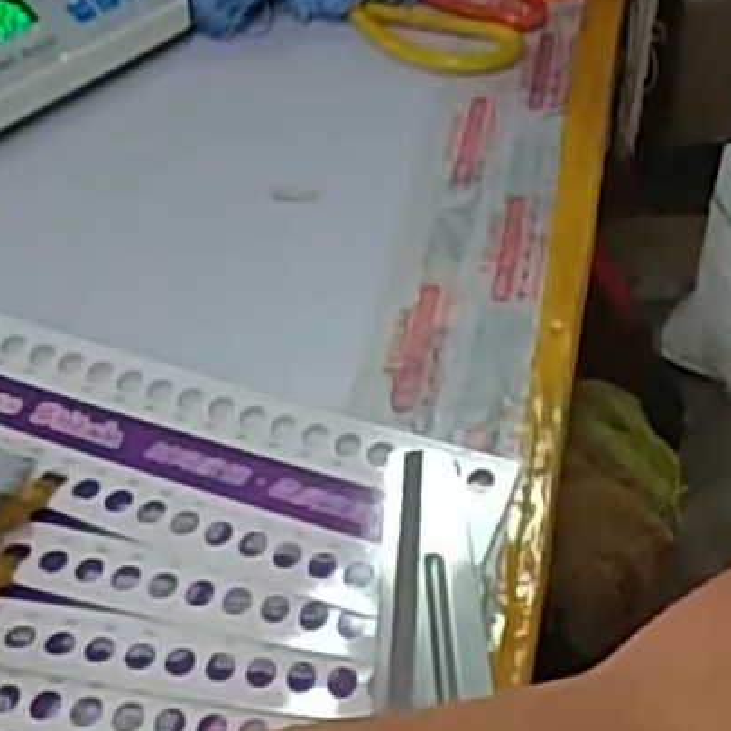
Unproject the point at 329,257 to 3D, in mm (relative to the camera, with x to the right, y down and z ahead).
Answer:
(-17, -52, 643)

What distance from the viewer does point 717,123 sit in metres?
1.305

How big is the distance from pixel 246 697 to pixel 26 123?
336 millimetres

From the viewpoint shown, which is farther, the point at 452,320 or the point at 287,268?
the point at 287,268

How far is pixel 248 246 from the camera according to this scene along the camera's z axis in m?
0.639

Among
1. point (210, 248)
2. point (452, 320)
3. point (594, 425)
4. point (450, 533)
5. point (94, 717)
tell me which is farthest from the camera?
point (594, 425)

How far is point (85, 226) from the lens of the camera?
2.087 ft

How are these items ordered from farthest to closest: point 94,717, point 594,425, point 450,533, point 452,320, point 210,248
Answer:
point 594,425 → point 210,248 → point 452,320 → point 450,533 → point 94,717

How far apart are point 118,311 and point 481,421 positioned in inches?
8.10

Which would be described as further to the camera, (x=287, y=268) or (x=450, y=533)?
(x=287, y=268)

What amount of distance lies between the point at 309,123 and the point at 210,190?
6.0cm

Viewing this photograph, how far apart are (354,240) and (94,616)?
24.8 cm

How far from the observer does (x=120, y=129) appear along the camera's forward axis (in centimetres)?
65.7

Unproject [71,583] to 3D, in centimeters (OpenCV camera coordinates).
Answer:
(-10.1, 7.5, 47.0)

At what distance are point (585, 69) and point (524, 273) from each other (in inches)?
7.43

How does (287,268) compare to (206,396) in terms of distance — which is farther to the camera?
(287,268)

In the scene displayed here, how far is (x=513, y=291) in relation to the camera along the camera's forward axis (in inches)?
23.24

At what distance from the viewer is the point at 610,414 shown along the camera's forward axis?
932 mm

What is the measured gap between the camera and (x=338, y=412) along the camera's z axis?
0.528 metres

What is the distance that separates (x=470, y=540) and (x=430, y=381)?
8.4 cm

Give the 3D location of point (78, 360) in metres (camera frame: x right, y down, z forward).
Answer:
(-0.116, -0.003, 0.550)

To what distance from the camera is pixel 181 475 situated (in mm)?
507

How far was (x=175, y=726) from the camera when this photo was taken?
43.3cm
